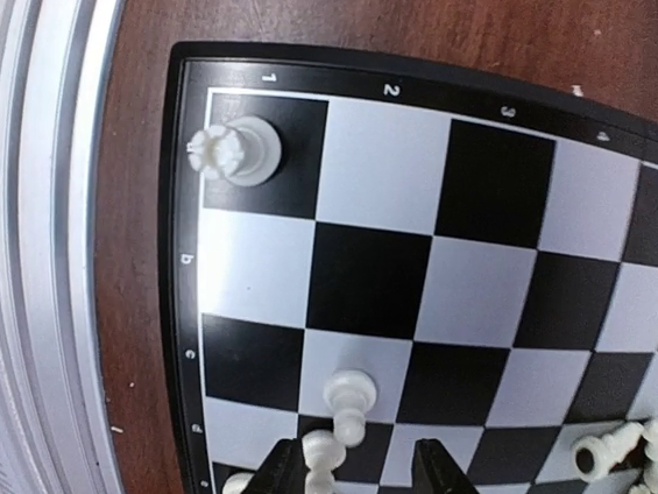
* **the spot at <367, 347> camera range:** 11 cm
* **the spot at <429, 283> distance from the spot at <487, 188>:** 3 cm
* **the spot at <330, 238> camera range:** 10 cm
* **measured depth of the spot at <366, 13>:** 10 cm
